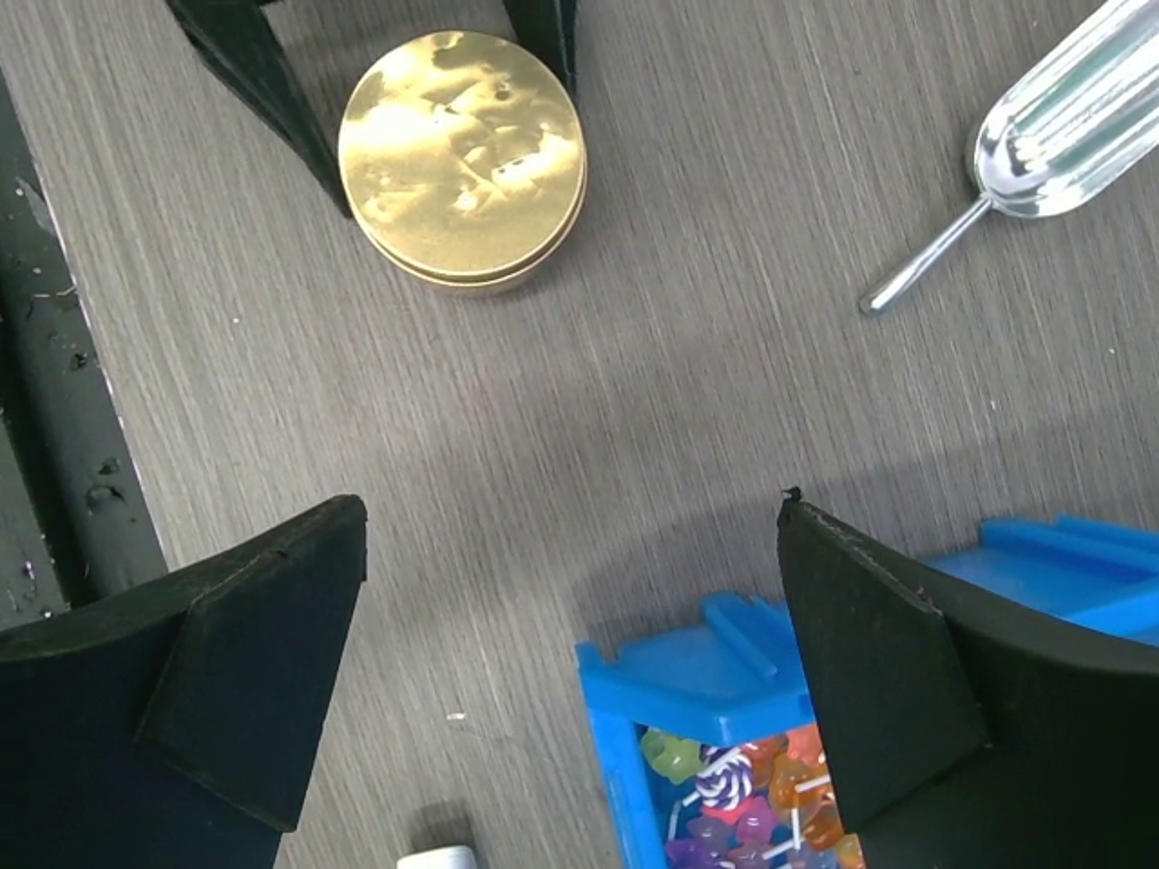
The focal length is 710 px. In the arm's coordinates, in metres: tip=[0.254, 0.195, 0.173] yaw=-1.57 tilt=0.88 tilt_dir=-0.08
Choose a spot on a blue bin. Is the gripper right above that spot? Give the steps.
Blue bin: at (721, 679)
Where the gripper would land: (536, 476)
Offset right in the picture ≈ 0.057 m
Offset up in the picture ≈ -0.061 m
Picture right, in the arm's axes = (cos(yaw), sin(yaw)) = (cos(-1.57), sin(-1.57)) = (0.001, -1.000)
Picture up, in the arm's axes = (-sin(yaw), cos(yaw)) = (1.000, 0.001)
Move = offset right · picture right + offset up · picture up = 0.057 · (0.001, -1.000) + (-0.061) · (1.000, 0.001) = (-0.061, -0.057) m
Target = tip + move = (0.254, 0.195) + (-0.061, -0.057) = (0.193, 0.138) m
Distance to move = √((-0.061)² + (-0.057)²) = 0.083 m
Lined up (within 0.02 m)? 0.083 ≥ 0.02, so no
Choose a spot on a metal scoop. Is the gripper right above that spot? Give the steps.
Metal scoop: at (1076, 122)
Where the gripper would land: (536, 476)
Offset right in the picture ≈ 0.213 m
Offset up in the picture ≈ 0.146 m
Picture right, in the arm's axes = (cos(yaw), sin(yaw)) = (cos(-1.57), sin(-1.57)) = (0.001, -1.000)
Picture up, in the arm's axes = (-sin(yaw), cos(yaw)) = (1.000, 0.001)
Move = offset right · picture right + offset up · picture up = 0.213 · (0.001, -1.000) + 0.146 · (1.000, 0.001) = (0.146, -0.213) m
Target = tip + move = (0.254, 0.195) + (0.146, -0.213) = (0.400, -0.018) m
Distance to move = √(0.146² + (-0.213)²) = 0.258 m
Lined up (within 0.02 m)? 0.258 ≥ 0.02, so no
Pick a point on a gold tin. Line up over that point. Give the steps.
Gold tin: at (460, 140)
Where the gripper would land: (536, 476)
Offset right in the picture ≈ -0.030 m
Offset up in the picture ≈ 0.116 m
Picture right, in the arm's axes = (cos(yaw), sin(yaw)) = (cos(-1.57), sin(-1.57)) = (0.001, -1.000)
Picture up, in the arm's axes = (-sin(yaw), cos(yaw)) = (1.000, 0.001)
Move = offset right · picture right + offset up · picture up = -0.030 · (0.001, -1.000) + 0.116 · (1.000, 0.001) = (0.116, 0.030) m
Target = tip + move = (0.254, 0.195) + (0.116, 0.030) = (0.370, 0.225) m
Distance to move = √(0.116² + 0.030²) = 0.120 m
Already lined up (within 0.02 m)? 0.120 ≥ 0.02, so no
